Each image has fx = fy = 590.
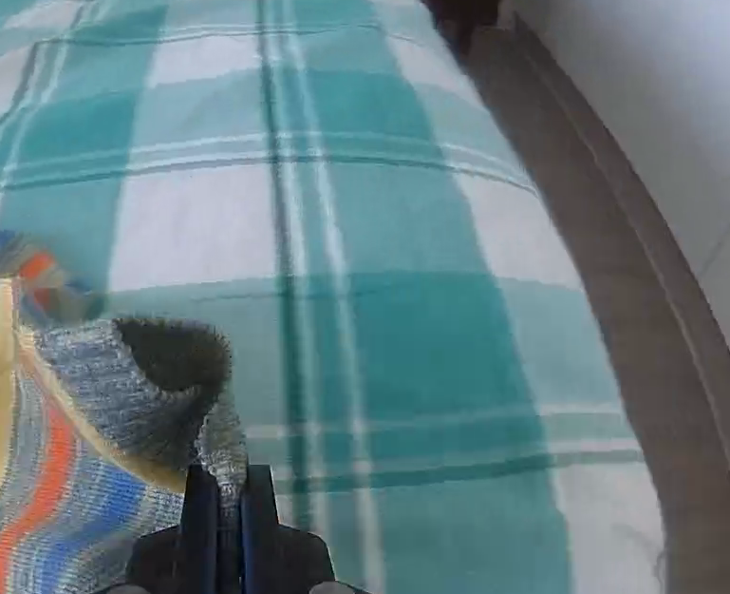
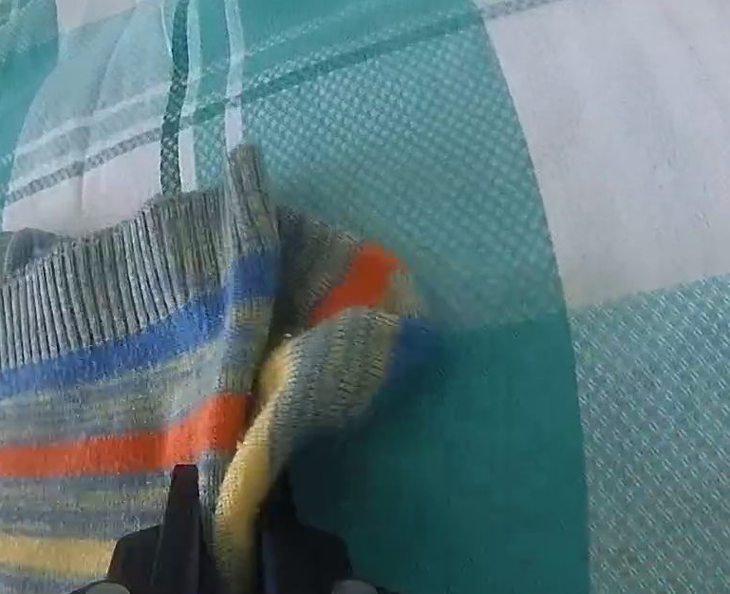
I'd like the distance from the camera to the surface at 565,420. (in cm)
9.8
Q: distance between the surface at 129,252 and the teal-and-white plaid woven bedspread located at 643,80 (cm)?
12.9
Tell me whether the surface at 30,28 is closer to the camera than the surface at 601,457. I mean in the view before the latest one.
no
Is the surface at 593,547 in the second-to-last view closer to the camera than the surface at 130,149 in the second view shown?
no
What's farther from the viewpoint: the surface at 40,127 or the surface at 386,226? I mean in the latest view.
surface at 40,127
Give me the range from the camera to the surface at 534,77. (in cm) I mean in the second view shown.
12.3
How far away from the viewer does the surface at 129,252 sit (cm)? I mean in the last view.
13.7
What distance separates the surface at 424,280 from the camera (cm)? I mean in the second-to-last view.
25.7
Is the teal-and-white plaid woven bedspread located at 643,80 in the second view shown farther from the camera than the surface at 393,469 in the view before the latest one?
no
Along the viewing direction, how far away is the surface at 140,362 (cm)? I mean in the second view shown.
12.9
